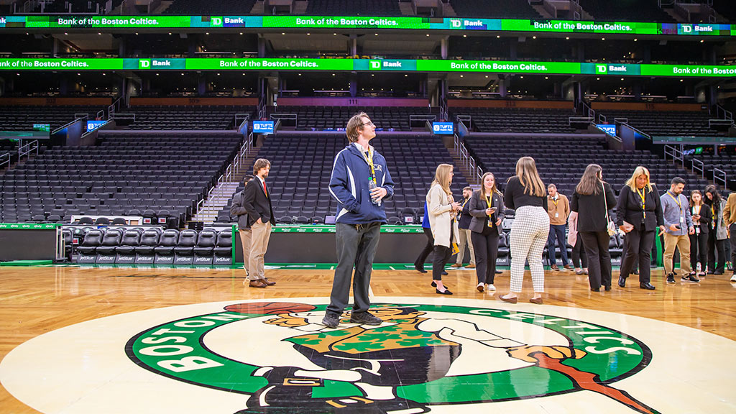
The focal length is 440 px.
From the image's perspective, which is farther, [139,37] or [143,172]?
[139,37]

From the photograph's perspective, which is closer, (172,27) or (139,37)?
(172,27)

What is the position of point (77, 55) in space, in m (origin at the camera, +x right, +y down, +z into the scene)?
(-14.88, -7.77, 22.78)

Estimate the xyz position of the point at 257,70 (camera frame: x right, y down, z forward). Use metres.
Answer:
(-5.54, -6.84, 22.28)

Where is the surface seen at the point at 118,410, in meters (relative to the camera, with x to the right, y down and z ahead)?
(-0.86, 0.70, 1.53)

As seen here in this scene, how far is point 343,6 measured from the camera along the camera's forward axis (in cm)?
2544

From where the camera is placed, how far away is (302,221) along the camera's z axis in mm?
10836

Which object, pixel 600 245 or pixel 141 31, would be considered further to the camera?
pixel 141 31

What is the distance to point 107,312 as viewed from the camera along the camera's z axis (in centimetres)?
349

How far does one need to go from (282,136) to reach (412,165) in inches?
286

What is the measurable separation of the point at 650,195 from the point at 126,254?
8.76 metres

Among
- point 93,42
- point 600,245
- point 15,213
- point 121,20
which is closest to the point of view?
point 600,245

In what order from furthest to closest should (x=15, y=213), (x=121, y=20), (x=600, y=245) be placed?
(x=121, y=20)
(x=15, y=213)
(x=600, y=245)

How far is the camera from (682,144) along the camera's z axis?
18.4 meters

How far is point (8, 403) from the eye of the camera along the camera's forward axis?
1.61 metres

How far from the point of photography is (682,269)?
19.7 feet

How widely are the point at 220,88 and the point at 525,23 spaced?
58.4 ft

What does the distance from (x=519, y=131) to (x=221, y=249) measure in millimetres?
15698

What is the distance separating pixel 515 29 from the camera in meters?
21.3

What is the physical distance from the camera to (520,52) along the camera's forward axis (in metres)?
26.4

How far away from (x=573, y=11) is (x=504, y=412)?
95.0 feet

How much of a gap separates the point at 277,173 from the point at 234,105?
10791 millimetres

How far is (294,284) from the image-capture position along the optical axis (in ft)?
17.8
